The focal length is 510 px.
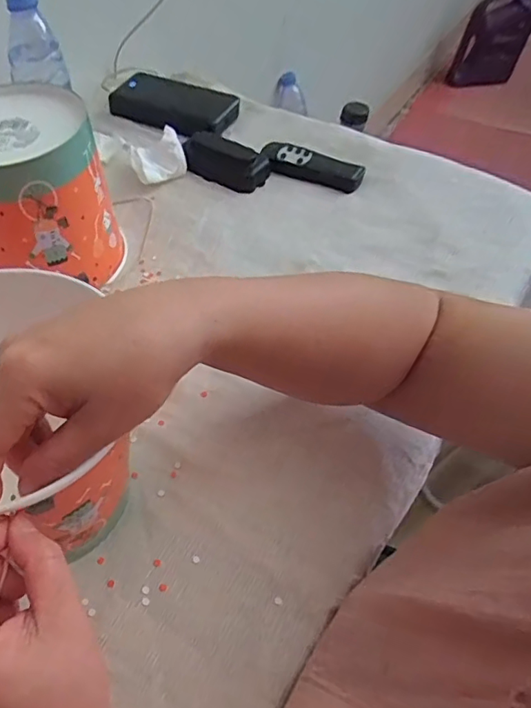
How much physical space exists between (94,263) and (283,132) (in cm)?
33.6

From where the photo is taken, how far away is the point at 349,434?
0.418 m

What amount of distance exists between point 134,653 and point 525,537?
22.0 cm

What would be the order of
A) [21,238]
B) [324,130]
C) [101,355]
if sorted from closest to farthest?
[101,355] → [21,238] → [324,130]

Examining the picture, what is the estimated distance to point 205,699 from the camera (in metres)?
0.275

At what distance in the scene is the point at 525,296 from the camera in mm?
587

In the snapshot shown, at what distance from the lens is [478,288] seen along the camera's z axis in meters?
0.551

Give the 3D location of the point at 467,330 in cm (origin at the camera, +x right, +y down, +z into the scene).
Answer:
(10.8, -0.7, 34.0)

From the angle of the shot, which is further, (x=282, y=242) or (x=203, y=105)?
(x=203, y=105)

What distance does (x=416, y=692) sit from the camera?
0.844ft

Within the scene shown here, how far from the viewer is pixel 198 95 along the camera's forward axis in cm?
72.0

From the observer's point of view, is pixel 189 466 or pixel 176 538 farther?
pixel 189 466

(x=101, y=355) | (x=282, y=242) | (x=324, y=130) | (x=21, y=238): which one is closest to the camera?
(x=101, y=355)

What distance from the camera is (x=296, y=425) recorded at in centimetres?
41.3

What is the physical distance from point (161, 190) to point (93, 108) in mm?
268

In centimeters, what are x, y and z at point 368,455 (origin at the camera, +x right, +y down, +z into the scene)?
(7.0, 8.2, 40.8)

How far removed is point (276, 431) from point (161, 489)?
101 mm

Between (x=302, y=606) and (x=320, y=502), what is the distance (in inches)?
3.00

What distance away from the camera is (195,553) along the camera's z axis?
33.1 cm

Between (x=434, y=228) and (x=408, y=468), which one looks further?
(x=434, y=228)

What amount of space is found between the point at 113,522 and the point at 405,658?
7.72 inches

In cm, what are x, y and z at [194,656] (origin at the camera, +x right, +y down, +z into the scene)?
(-4.4, 18.7, 28.8)

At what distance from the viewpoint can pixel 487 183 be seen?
0.653 m
